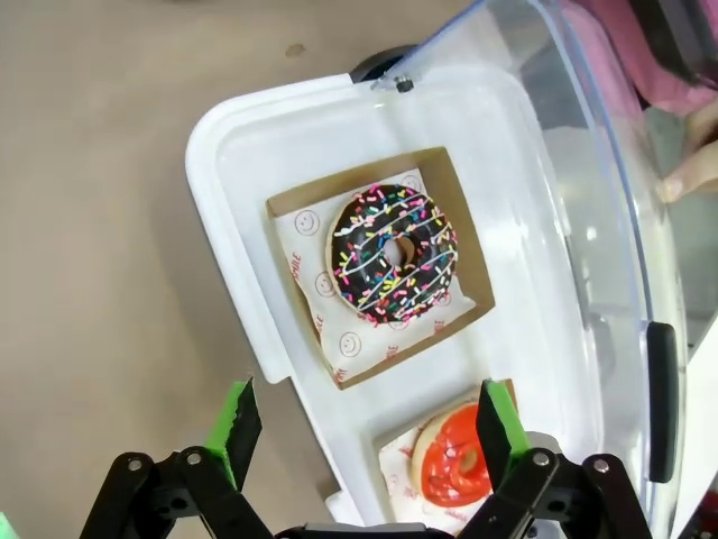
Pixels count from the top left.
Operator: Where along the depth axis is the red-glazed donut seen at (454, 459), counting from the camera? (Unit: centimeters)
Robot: 28.8 cm.
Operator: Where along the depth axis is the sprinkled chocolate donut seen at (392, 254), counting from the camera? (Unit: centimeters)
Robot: 27.6 cm.
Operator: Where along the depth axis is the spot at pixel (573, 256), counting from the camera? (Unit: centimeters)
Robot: 37.1 cm.
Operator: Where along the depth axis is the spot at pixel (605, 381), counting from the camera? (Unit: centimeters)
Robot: 39.7 cm.
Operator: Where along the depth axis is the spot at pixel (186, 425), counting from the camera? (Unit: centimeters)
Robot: 24.9 cm.
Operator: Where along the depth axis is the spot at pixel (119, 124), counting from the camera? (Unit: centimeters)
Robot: 22.9 cm.
